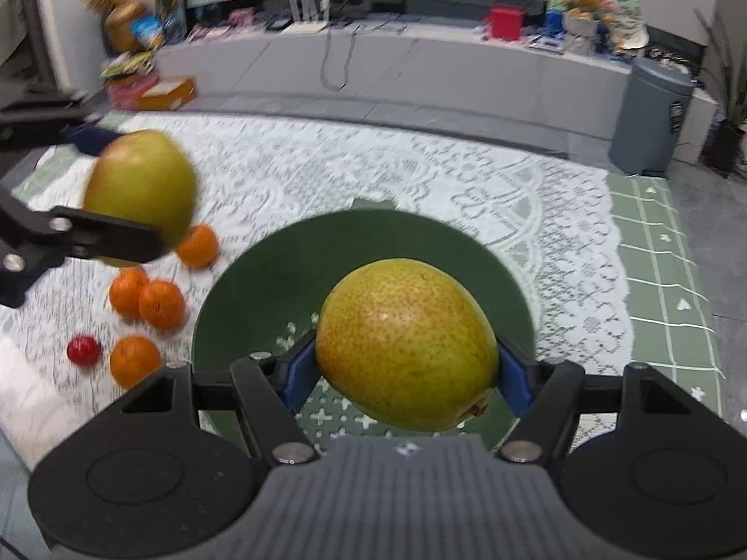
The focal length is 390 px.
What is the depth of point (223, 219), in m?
0.40
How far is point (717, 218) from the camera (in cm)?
108.9
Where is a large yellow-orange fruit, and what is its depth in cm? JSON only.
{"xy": [142, 178], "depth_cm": 13.5}
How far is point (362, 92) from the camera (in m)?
1.58
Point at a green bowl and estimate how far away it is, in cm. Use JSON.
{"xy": [268, 297], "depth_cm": 26.6}
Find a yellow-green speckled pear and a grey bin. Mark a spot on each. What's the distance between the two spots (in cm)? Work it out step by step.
Yellow-green speckled pear: pixel (404, 340), depth ≈ 10.8 cm
Grey bin: pixel (658, 93), depth ≈ 100.4 cm
Offset in the image plane ≈ 96.9 cm
Depth offset = 100.4 - 10.8 = 89.6 cm
Straight-line distance = √(offset in the image plane² + depth offset²) = √(96.9² + 89.6²) = 132.0 cm
